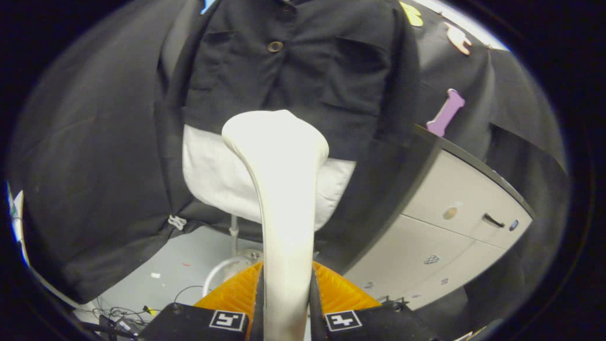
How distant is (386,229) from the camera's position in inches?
13.13

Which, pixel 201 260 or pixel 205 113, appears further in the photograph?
pixel 201 260

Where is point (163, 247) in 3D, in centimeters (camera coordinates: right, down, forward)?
(-97.9, 60.0, 94.3)

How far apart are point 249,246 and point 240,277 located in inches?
43.40

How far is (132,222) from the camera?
0.76 meters

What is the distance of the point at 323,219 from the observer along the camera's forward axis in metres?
0.33

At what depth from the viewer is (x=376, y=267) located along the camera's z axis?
39.5 centimetres

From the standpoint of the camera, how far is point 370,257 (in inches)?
15.02

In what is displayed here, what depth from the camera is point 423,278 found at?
38.1 cm

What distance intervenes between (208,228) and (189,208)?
22.7cm

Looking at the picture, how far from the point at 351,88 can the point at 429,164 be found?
181mm

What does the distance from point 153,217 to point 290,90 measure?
1271 millimetres

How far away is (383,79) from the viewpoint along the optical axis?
25.0cm

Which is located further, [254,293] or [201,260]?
[201,260]

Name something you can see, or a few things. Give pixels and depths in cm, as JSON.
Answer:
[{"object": "thin white stand pole", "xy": [233, 232], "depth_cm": 64.1}, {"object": "grey floor", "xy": [168, 267], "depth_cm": 81.8}]

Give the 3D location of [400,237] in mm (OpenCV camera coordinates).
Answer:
(209, 156, 336)

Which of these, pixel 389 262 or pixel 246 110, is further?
pixel 389 262

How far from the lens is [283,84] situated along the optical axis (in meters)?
0.27
